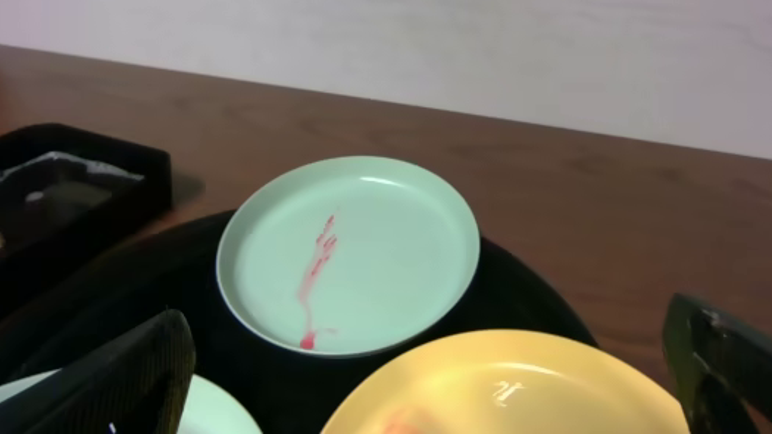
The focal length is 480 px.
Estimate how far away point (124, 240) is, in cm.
37.9
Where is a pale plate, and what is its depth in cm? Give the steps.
Position in the image: (350, 244)
Edges: (220, 288), (475, 224)
Size in pixels = √((475 - 220)² + (288 - 224)²) = 263 px
Physical size ≈ 17.9 cm
Depth = focal length · physical size / size in pixels = 480 · 17.9 / 263 = 32.7 cm
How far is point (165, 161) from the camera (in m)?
0.407
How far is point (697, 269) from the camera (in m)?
0.375
